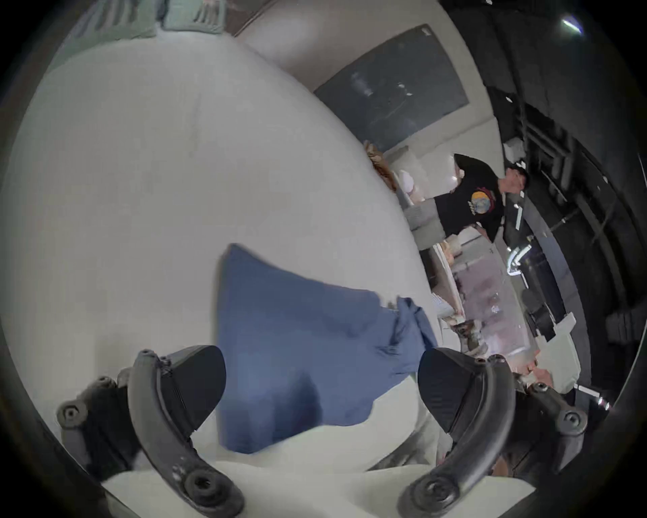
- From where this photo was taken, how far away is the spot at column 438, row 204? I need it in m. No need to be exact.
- 1.2 m
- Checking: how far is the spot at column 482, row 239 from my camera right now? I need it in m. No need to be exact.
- 4.5 m
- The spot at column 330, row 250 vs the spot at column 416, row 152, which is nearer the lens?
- The spot at column 330, row 250
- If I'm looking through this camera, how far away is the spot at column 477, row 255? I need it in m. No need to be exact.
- 5.1 m
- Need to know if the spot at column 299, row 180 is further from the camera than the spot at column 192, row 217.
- Yes
